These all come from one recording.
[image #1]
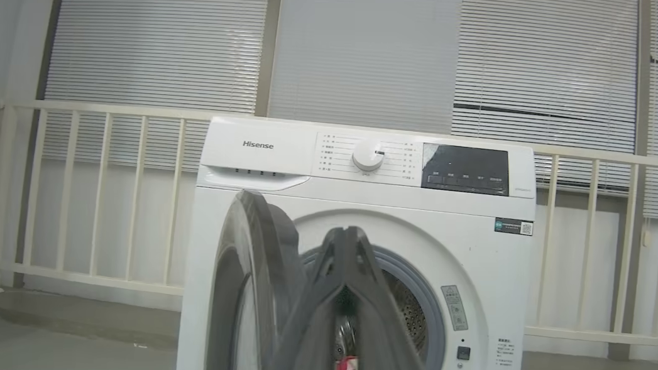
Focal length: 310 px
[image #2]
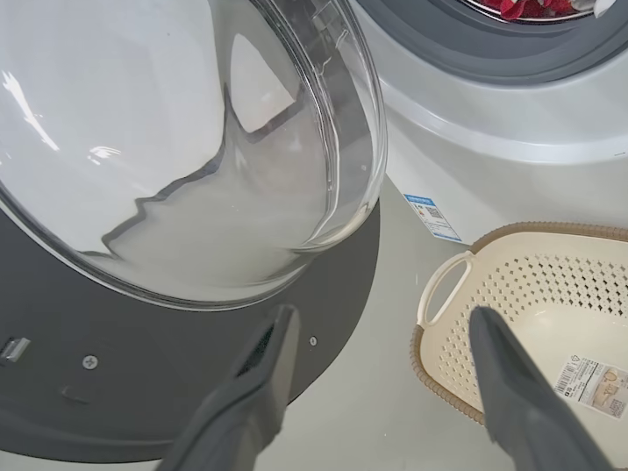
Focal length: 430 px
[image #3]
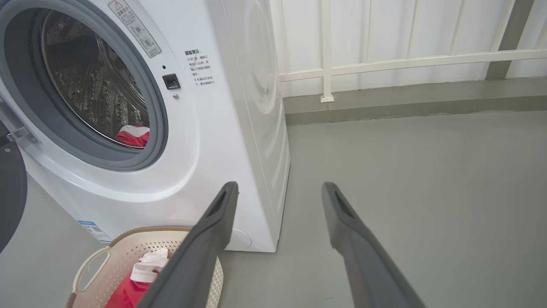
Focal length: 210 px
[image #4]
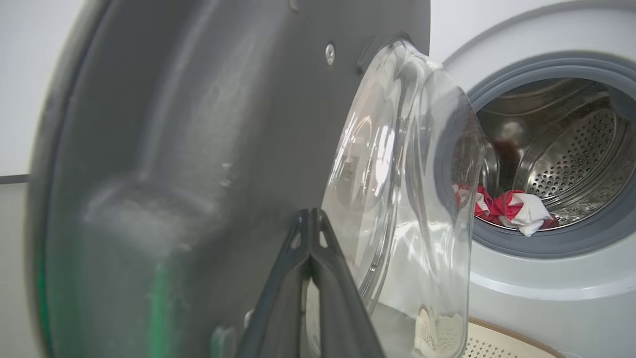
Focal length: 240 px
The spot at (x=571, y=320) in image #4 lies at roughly 0.4 metres from the camera.
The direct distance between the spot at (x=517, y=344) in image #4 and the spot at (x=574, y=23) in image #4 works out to 0.6 metres.
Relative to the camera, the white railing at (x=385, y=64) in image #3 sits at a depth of 1.1 metres.
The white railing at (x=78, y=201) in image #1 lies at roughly 1.5 metres from the camera.
